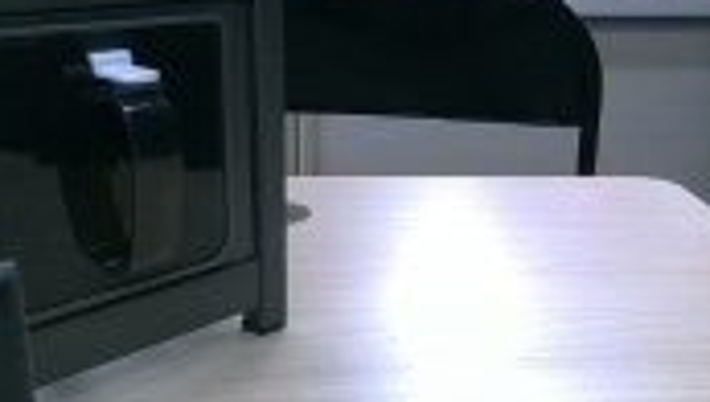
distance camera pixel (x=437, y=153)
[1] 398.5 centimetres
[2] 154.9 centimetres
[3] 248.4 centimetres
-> [2] 154.9 centimetres
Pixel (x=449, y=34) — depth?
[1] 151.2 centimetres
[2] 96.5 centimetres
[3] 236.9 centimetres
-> [2] 96.5 centimetres
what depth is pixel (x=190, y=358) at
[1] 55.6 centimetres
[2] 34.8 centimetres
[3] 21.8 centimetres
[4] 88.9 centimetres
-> [3] 21.8 centimetres
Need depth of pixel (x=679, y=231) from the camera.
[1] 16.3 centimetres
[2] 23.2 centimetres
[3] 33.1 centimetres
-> [3] 33.1 centimetres
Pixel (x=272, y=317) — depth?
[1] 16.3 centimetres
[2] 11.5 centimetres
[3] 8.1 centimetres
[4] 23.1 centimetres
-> [4] 23.1 centimetres
